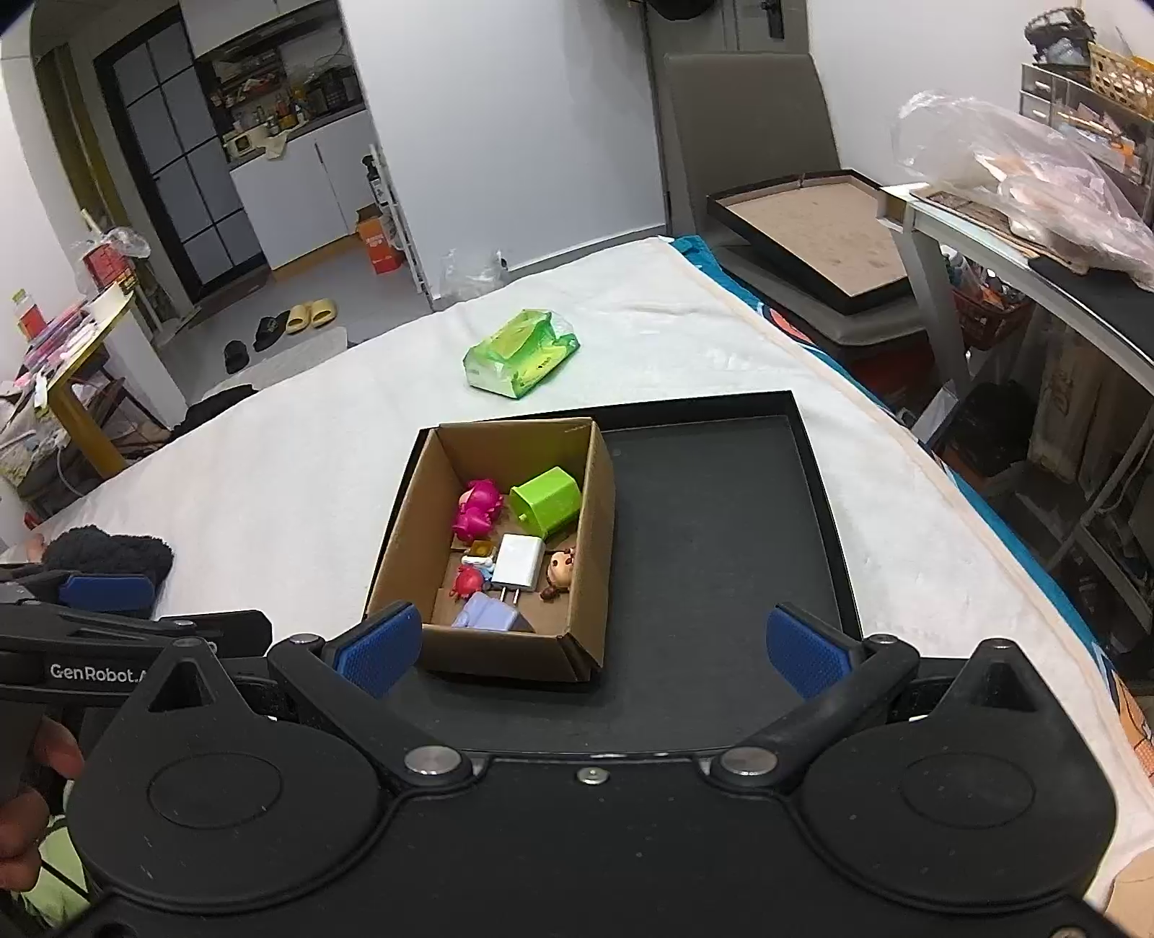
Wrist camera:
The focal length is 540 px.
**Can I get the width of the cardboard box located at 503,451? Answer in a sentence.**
From the image, the width of the cardboard box located at 503,451 is estimated at 0.173 metres.

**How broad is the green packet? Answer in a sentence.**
A grasp on the green packet requires a jaw opening of about 0.084 metres.

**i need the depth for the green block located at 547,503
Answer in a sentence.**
Measured from the camera, the green block located at 547,503 is 0.444 metres away.

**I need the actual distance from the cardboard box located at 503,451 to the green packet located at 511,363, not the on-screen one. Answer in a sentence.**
The straight-line distance between the cardboard box located at 503,451 and the green packet located at 511,363 is 0.194 metres.

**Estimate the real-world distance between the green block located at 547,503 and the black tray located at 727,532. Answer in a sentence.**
The straight-line distance between the green block located at 547,503 and the black tray located at 727,532 is 0.158 metres.

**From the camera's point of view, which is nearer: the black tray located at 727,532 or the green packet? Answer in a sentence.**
Of the black tray located at 727,532 and the green packet, the shallower in depth is the black tray.

